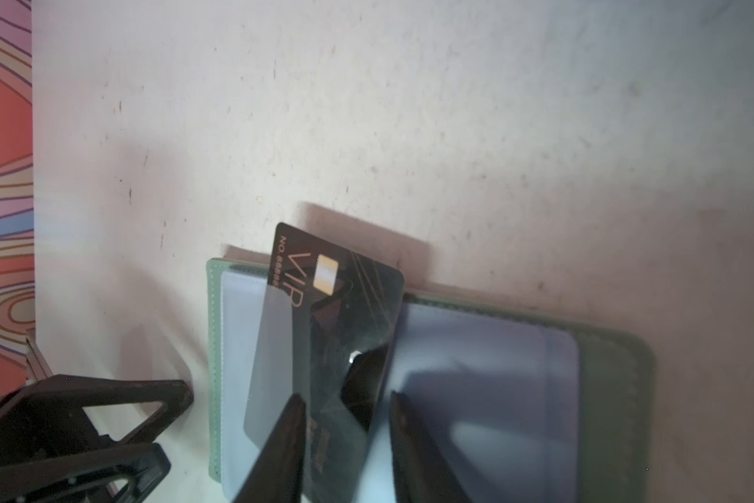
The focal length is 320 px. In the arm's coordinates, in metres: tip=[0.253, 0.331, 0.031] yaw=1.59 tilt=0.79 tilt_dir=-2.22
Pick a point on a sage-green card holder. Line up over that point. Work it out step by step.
Sage-green card holder: at (612, 366)
Where the gripper would land: (357, 399)
Error right in the image ≈ 0.062 m
Error up in the image ≈ 0.022 m
Image right, in the arm's axes = (cos(yaw), sin(yaw)) = (cos(1.59), sin(1.59)) = (-0.019, 1.000)
Image up, in the arm's axes = (-sin(yaw), cos(yaw)) = (-1.000, -0.019)
Move = error right × image right + error up × image up = 0.062 × (-0.019, 1.000) + 0.022 × (-1.000, -0.019) = (-0.023, 0.062) m
Goal = tip + move = (0.253, 0.331) + (-0.023, 0.062) = (0.230, 0.393) m
Distance to move = √((-0.023)² + 0.062²) = 0.066 m
Lined up already (within 0.02 m)? 0.066 ≥ 0.02, so no
